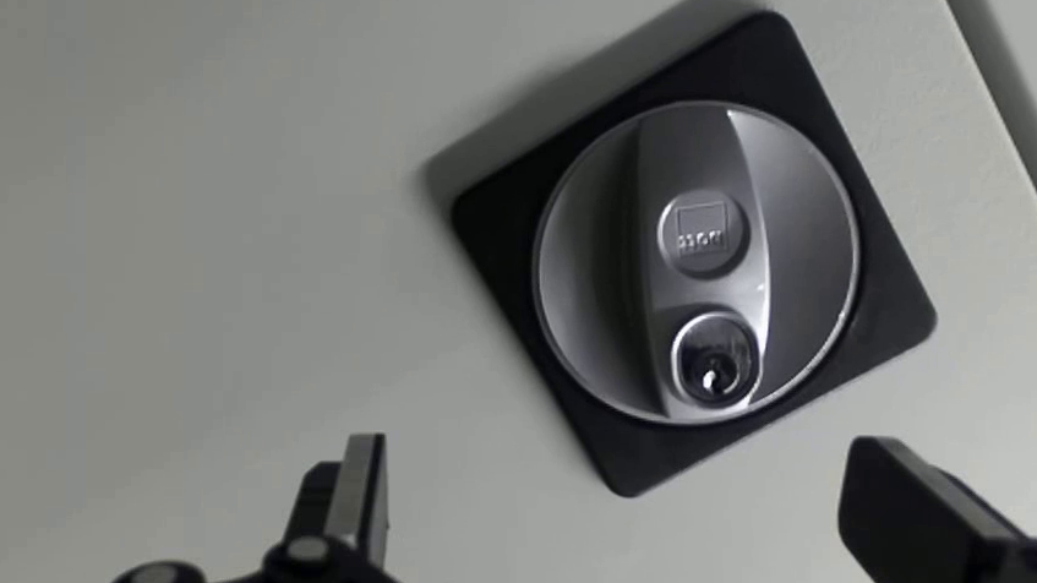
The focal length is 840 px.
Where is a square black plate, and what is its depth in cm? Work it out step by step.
Position in the image: (748, 69)
Opposite edges: (525, 347), (860, 165)
Size in the image = sqrt((860 - 525)**2 + (347 - 165)**2) = 381 px
Physical size ~ 8.6 cm
Distance = focal length * physical size / size in the image = 840 * 8.6 / 381 = 19.0 cm
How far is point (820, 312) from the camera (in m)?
0.194
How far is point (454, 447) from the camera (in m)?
0.210
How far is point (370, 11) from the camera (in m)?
0.189
